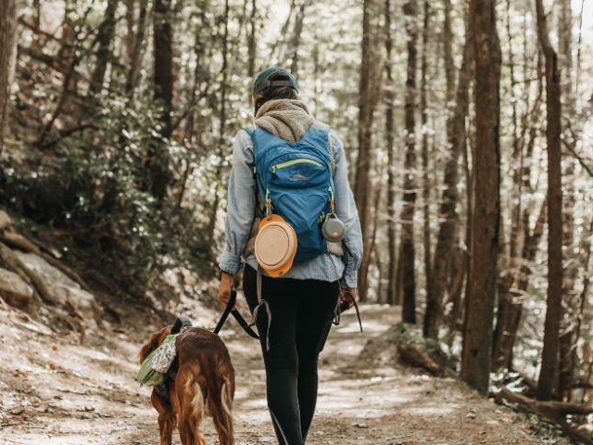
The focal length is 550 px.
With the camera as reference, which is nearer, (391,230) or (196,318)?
(196,318)

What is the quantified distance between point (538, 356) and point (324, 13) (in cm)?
1879

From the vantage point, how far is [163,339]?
348 centimetres

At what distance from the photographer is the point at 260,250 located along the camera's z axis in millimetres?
2751

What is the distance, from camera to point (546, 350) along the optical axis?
8540 millimetres

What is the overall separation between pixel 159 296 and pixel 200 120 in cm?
467

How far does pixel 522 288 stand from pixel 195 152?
9214 mm

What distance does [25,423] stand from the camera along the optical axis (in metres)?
4.25

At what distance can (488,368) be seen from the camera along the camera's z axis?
7.28m

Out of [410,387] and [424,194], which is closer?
[410,387]

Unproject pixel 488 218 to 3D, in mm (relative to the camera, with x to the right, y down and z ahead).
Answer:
(2537, -55, 7346)

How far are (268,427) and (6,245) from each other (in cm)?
509

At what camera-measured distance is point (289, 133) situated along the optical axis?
116 inches

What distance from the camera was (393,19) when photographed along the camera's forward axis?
733 inches

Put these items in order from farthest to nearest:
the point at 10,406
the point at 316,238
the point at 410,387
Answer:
the point at 410,387 → the point at 10,406 → the point at 316,238

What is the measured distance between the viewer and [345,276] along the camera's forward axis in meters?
3.13

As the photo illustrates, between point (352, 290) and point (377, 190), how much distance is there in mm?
27429

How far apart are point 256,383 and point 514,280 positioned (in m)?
8.62

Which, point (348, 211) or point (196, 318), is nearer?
point (348, 211)

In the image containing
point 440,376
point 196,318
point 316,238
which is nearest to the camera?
point 316,238

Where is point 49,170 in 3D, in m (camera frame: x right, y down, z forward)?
(-4.18, -0.88, 9.35)

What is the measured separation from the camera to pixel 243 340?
11764 mm

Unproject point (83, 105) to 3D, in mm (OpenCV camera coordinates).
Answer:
(-4112, -2265, 10692)
